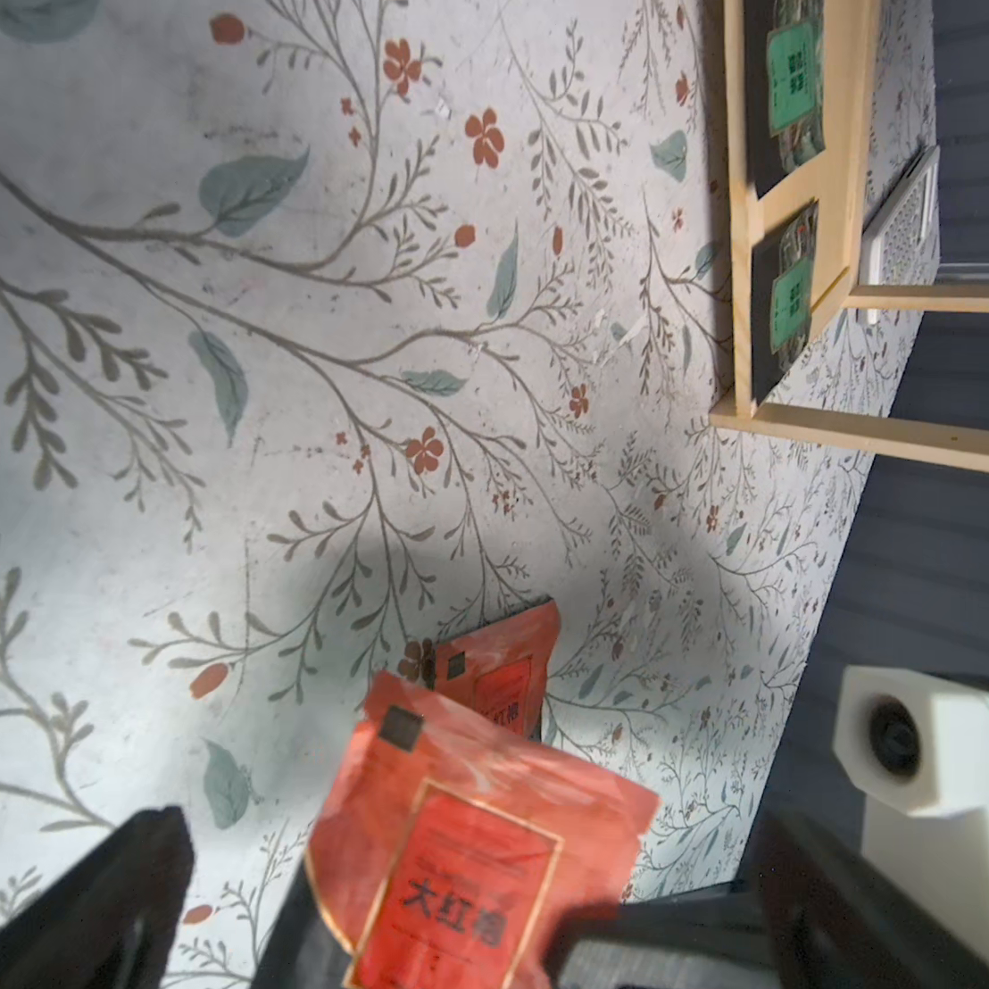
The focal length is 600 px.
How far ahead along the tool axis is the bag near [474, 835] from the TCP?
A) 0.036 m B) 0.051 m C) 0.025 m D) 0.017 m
A)
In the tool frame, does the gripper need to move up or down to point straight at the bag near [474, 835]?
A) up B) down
B)
